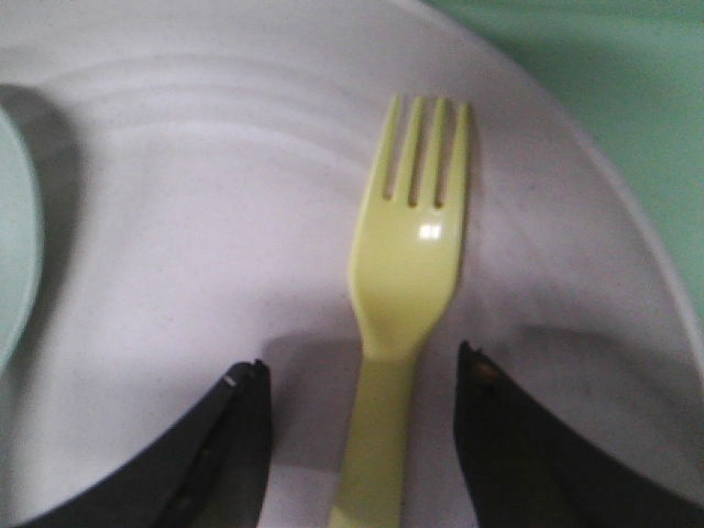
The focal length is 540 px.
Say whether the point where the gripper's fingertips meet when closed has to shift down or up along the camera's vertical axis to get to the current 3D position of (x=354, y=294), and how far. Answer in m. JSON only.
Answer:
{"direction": "up", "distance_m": 0.022}

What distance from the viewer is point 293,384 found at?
12.9 cm

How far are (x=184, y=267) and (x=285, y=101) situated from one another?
0.048 meters

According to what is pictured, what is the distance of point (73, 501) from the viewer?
0.068 m

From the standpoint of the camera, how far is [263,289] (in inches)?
5.21

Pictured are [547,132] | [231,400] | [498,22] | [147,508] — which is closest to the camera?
[147,508]

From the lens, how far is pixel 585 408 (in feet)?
0.383

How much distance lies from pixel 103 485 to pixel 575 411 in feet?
0.307

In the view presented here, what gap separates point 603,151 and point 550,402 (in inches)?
2.42

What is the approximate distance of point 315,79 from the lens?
0.406ft

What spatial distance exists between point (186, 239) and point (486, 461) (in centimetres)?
8.6

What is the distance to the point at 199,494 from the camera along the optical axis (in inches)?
2.86

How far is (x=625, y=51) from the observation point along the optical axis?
13.3 cm

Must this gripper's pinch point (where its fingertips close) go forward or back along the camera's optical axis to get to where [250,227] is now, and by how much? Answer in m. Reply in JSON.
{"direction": "forward", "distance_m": 0.018}

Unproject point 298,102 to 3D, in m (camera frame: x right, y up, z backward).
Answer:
(-0.012, 0.035, -0.130)

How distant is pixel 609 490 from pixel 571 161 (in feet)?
0.222

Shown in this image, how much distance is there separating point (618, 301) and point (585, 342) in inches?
0.45

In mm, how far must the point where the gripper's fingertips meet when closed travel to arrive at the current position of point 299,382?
19

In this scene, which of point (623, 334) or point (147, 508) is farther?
point (623, 334)

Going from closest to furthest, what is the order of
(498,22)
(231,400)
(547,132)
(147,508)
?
(147,508)
(231,400)
(547,132)
(498,22)

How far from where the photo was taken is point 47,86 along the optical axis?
12.5 cm

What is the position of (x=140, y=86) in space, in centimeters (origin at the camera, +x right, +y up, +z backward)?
(-4.9, 3.9, -12.9)

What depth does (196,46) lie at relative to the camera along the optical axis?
124 mm

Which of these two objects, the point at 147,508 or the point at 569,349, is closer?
the point at 147,508

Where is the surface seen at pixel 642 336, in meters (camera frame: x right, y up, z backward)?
(0.058, -0.017, -0.107)

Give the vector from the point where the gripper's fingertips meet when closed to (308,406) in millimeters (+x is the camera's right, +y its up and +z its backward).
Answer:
(-12, -5, -12)

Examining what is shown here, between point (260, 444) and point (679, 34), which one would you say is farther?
point (679, 34)
